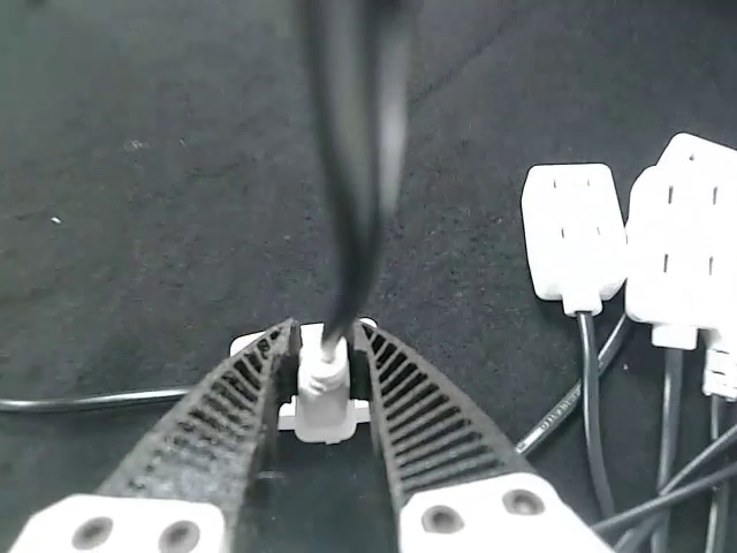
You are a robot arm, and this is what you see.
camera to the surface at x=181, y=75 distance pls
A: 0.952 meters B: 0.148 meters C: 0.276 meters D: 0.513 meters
C
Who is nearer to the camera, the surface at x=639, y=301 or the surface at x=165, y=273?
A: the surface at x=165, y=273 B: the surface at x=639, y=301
B
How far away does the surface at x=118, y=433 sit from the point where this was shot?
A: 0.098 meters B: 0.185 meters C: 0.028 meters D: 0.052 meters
B
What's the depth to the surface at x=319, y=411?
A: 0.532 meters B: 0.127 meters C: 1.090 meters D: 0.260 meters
B
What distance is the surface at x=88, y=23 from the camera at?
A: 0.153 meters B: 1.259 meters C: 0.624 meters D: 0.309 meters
D
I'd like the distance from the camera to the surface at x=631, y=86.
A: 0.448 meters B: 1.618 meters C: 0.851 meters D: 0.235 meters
D
